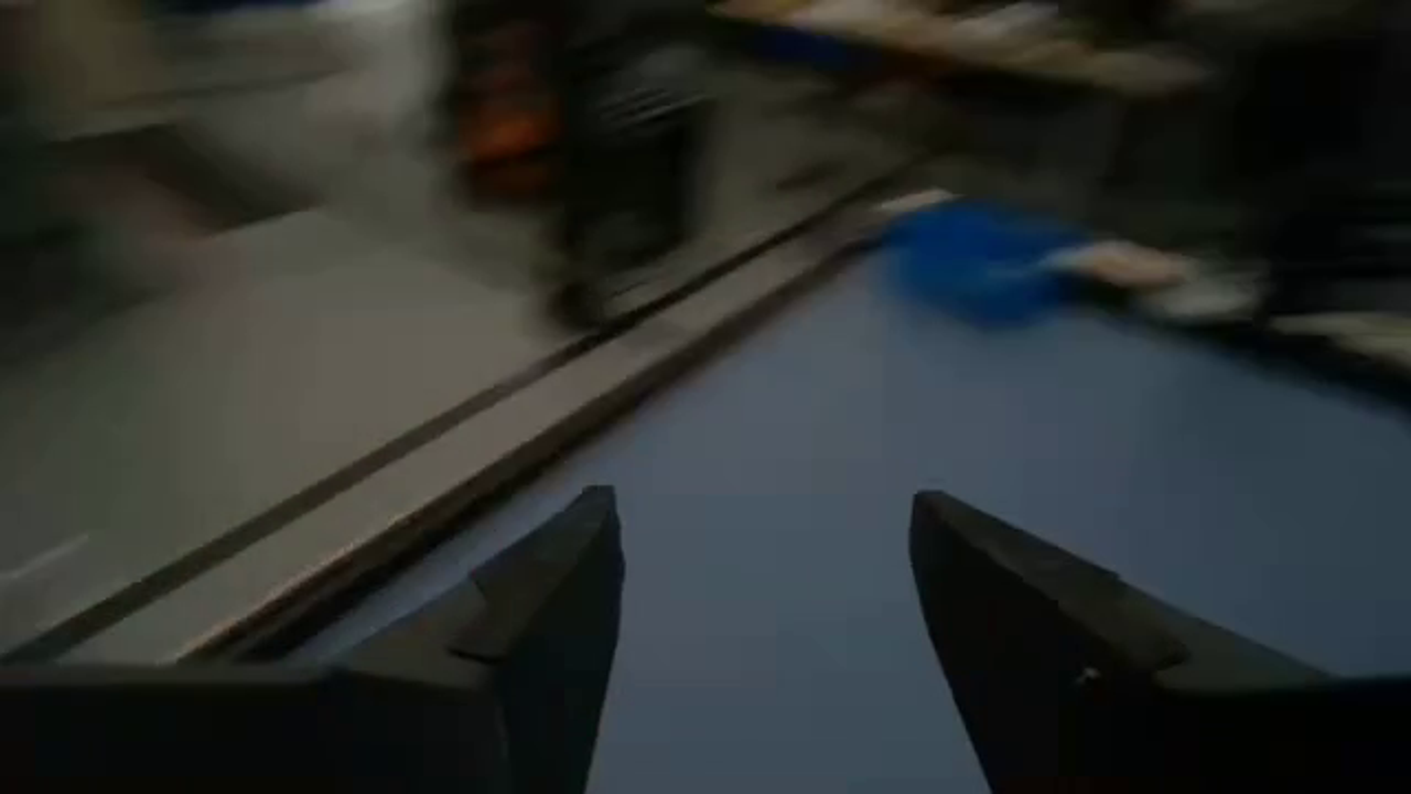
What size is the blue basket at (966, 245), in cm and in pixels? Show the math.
Actual size ≈ 15.8 cm
Edges: (890, 238), (1062, 285)
Size in pixels = √((1062 - 890)² + (285 - 238)²) = 178 px
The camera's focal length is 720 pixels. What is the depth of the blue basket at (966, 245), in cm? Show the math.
Depth = focal length · actual size / size in pixels = 720 · 15.8 / 178 = 63.9 cm
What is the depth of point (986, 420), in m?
0.49
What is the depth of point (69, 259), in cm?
199.3
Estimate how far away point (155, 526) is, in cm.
134.9
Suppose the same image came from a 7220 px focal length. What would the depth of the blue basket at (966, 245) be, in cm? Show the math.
Depth = focal length · actual size / size in pixels = 7220 · 15.8 / 178 = 640.9 cm
